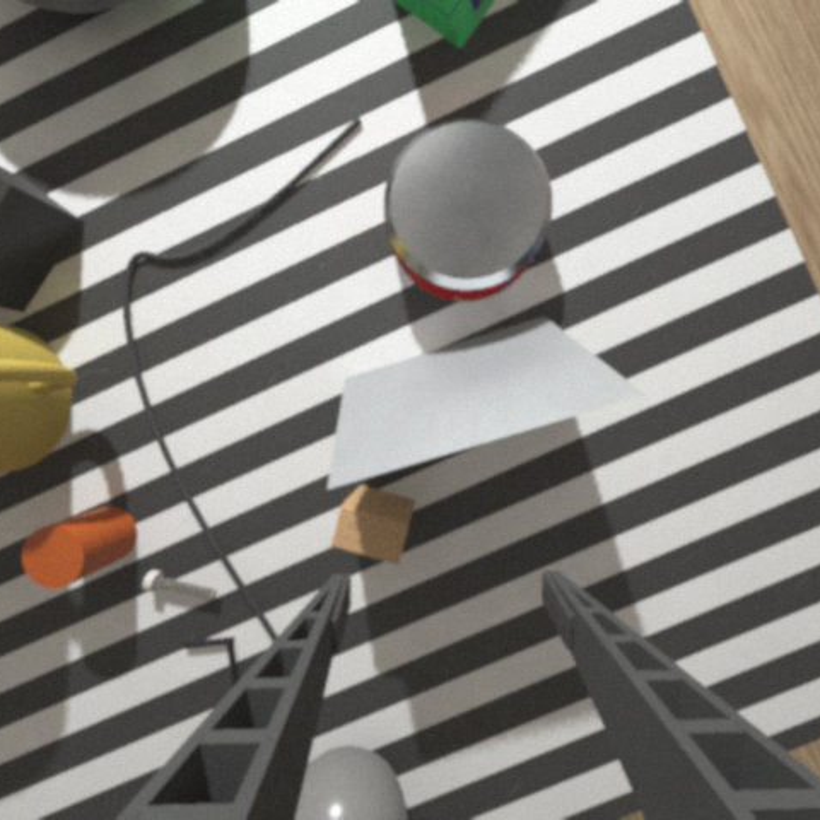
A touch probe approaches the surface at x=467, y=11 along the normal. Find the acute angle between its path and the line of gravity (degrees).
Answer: 59
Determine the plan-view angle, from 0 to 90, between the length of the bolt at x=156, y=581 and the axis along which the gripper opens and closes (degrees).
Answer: 12
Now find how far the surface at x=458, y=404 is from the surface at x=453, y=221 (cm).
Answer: 9.4
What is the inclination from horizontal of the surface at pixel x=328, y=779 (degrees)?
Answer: 77
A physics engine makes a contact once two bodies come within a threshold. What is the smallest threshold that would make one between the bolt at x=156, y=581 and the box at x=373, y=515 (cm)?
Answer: 9.0
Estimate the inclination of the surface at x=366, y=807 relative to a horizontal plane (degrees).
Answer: 63
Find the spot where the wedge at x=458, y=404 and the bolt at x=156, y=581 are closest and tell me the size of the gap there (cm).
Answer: 11.9
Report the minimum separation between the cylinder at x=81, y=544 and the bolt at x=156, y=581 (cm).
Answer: 1.8
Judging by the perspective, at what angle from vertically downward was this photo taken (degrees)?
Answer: 4
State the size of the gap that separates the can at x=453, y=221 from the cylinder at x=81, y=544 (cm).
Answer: 21.7
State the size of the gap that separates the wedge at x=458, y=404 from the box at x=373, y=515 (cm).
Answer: 1.7
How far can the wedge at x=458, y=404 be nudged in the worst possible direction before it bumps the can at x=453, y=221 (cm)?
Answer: 1.9
